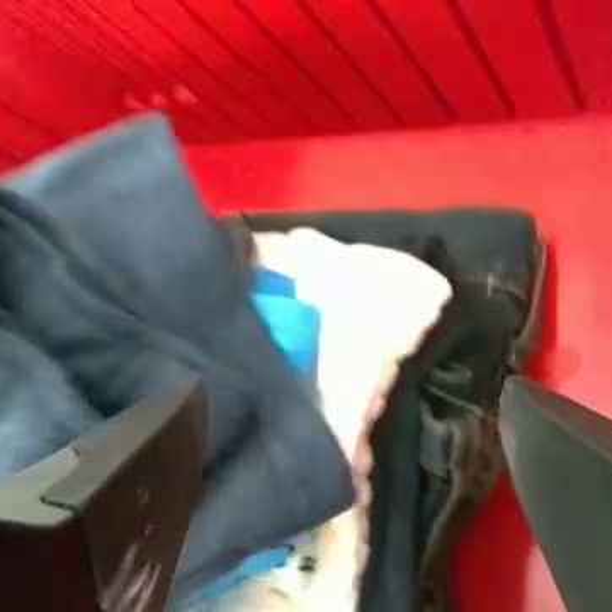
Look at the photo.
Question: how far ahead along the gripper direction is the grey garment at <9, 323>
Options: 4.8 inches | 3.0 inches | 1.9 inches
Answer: 1.9 inches

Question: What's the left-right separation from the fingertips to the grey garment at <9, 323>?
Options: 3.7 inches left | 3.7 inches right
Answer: 3.7 inches left

